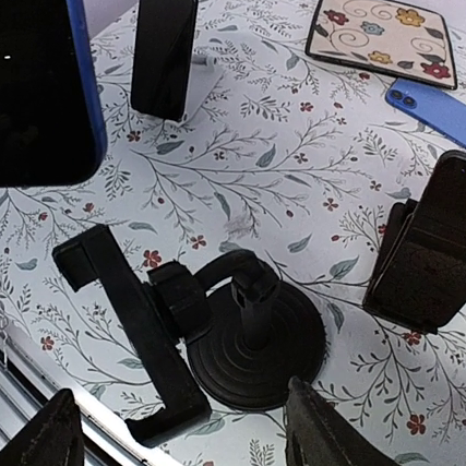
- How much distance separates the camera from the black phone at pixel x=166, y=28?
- 36.3cm
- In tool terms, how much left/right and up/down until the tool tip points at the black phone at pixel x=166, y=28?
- 1.3cm to the left and 11.3cm up
